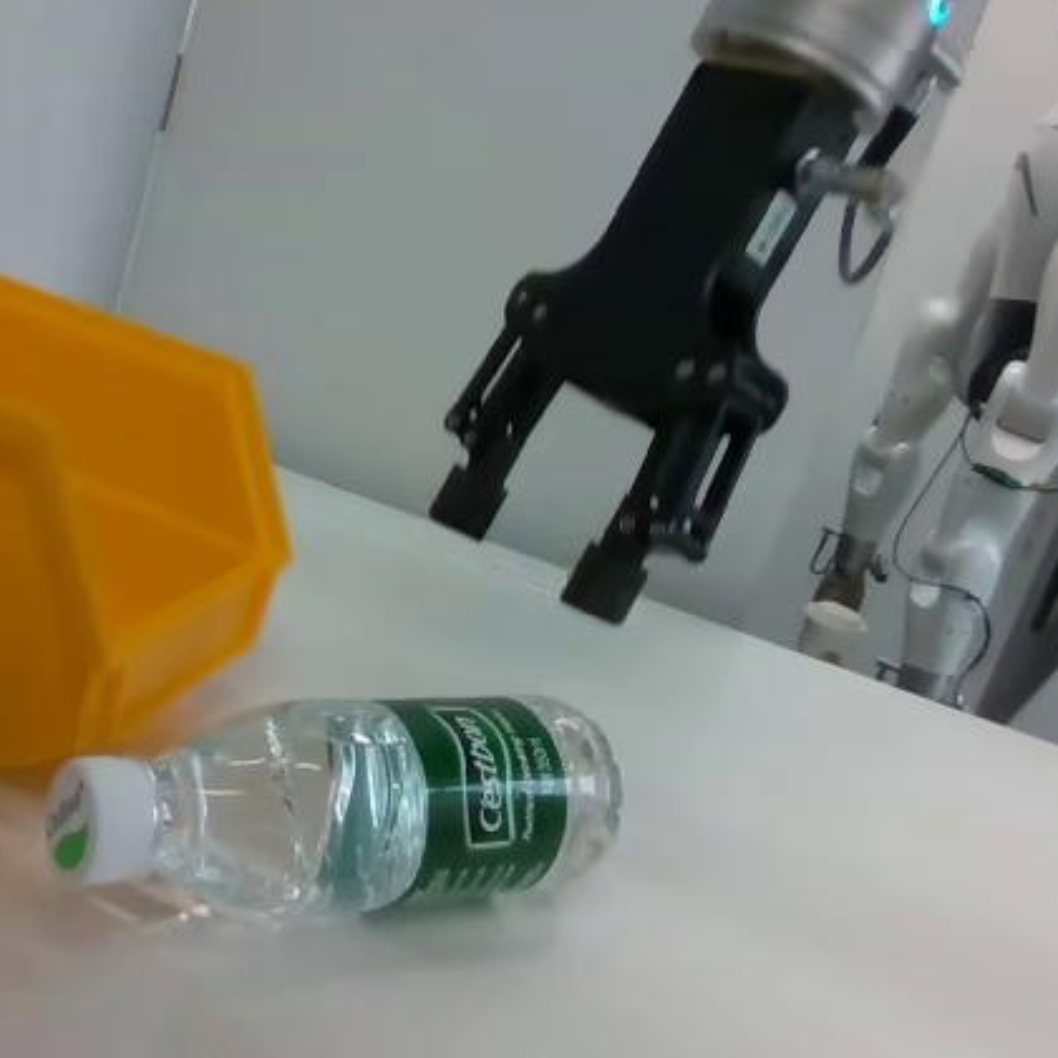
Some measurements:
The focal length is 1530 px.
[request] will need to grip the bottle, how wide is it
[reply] approx. 6.1 cm
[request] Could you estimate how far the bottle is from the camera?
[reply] approx. 41.8 cm
